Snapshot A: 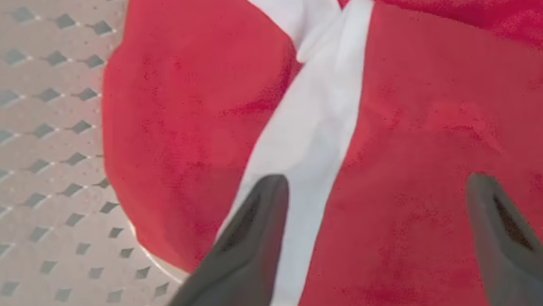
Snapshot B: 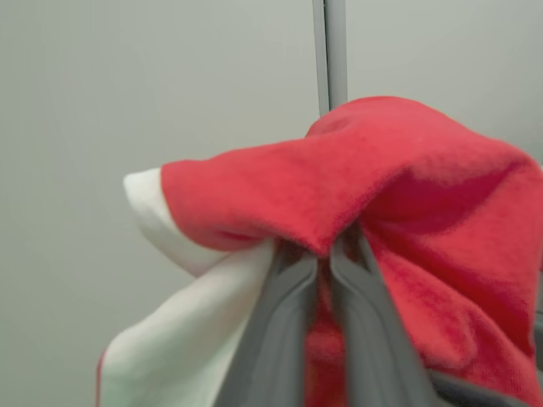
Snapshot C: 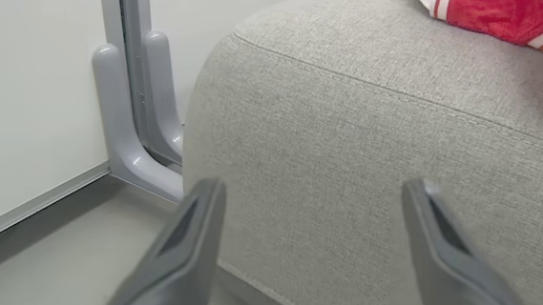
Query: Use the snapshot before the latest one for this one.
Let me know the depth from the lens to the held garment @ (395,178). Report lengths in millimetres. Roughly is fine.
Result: 92 millimeters
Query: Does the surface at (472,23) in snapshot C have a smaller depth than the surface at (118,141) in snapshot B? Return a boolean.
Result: true
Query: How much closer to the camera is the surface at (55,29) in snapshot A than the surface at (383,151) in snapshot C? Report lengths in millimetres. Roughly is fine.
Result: 125 millimeters
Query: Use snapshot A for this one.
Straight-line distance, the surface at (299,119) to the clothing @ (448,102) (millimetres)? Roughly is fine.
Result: 49 millimeters
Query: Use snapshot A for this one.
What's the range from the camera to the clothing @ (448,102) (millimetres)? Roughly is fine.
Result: 135 millimeters
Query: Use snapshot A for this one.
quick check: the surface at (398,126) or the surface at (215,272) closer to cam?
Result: the surface at (215,272)
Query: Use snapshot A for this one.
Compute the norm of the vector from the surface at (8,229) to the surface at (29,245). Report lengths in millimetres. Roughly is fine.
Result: 9 millimeters
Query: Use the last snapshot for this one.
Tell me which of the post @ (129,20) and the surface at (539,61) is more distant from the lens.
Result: the post @ (129,20)
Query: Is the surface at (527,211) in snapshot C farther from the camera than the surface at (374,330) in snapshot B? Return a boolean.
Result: true
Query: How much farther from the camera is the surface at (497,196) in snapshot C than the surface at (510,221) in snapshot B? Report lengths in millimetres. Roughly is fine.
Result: 164 millimeters
